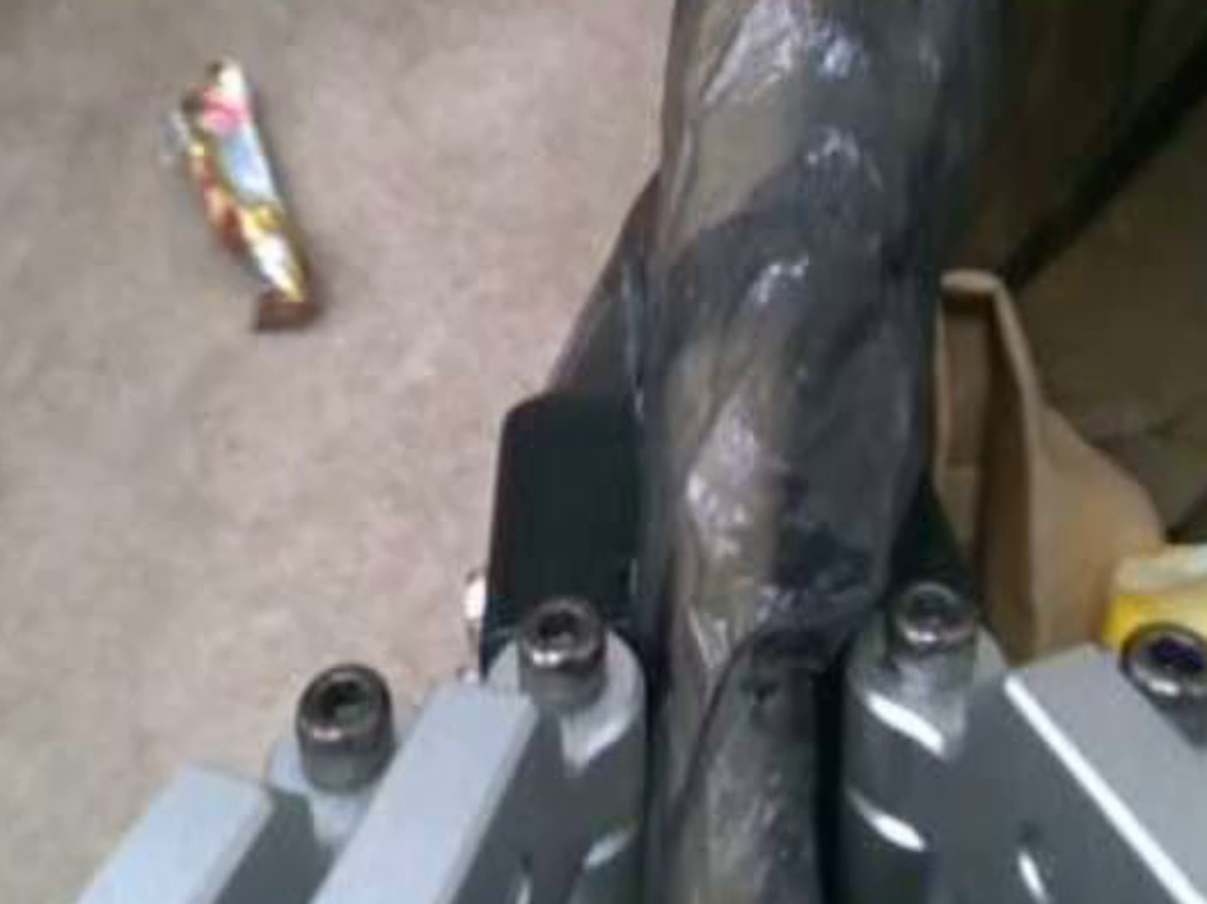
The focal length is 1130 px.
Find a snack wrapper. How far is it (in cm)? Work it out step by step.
Location: (218, 133)
Endpoints: (202, 81), (281, 328)
Apparent size = √((281 - 202)² + (328 - 81)²) = 259 px
Real size ≈ 17.6 cm
Distance from the camera = focal length · real size / apparent size = 1130 · 17.6 / 259 = 76.8 cm
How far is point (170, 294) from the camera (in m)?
0.752
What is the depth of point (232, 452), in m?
0.677
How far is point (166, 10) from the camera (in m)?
0.932
